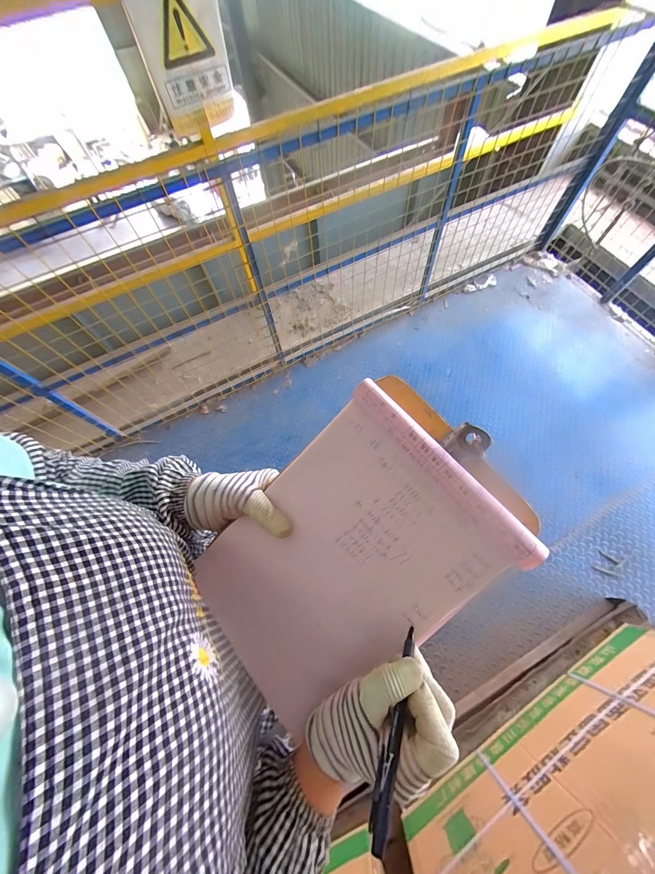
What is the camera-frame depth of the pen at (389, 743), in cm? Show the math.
Edges: (412, 626), (373, 856)
Real span parallel to the image plane ≈ 18.1 cm
Apparent span = √((412 - 373)² + (856 - 626)²) = 233 px
Focal length ≈ 300 px
Distance = focal length · real span / apparent span = 300 · 18.1 / 233 = 23.3 cm
